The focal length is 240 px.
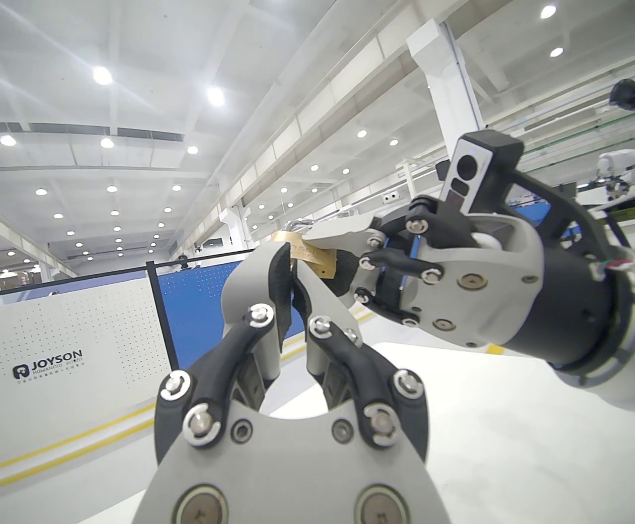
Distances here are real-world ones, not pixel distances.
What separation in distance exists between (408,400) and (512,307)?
0.271 ft

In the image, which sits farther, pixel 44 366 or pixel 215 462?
pixel 44 366

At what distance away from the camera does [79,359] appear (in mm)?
1492

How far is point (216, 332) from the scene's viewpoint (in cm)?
185.4

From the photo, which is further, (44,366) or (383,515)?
(44,366)

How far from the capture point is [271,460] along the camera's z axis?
0.06 meters

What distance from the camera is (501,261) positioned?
0.10 m

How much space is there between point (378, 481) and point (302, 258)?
123 millimetres

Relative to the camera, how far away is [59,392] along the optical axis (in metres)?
1.44

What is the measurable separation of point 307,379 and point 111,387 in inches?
56.20

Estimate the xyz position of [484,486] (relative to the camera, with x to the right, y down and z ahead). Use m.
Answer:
(0.203, 0.244, 0.234)

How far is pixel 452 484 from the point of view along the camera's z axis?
252 millimetres

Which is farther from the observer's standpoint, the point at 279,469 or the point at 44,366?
the point at 44,366

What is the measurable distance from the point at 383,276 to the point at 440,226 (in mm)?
52

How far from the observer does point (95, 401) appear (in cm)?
153.0

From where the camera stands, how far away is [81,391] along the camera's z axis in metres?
1.49

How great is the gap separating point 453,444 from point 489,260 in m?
0.34

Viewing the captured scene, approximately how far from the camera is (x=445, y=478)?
0.861 feet

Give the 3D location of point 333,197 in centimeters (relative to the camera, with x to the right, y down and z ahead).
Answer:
(94.0, -193.5, 678.1)

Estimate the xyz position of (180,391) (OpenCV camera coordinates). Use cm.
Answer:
(-3.8, 4.0, 7.2)
